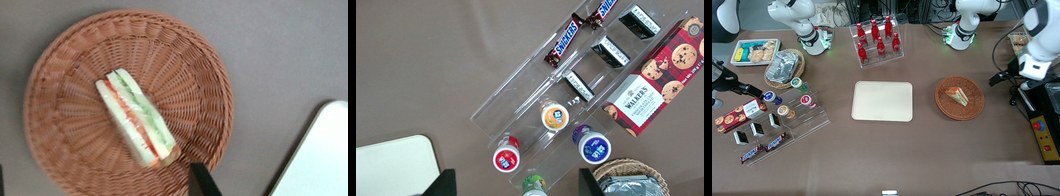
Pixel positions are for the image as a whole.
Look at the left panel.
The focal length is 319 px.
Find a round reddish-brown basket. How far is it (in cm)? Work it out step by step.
Position in the image: (68, 99)
Edge pixels: (52, 179), (205, 39)
Apparent span = sqrt((205 - 52)^2 + (179 - 39)^2) = 207 px
True span: about 28.9 cm
Distance from the camera = focal length * true span / apparent span = 319 * 28.9 / 207 = 44.5 cm
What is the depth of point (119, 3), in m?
0.470
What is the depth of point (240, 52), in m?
0.497
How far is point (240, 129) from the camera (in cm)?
51.9
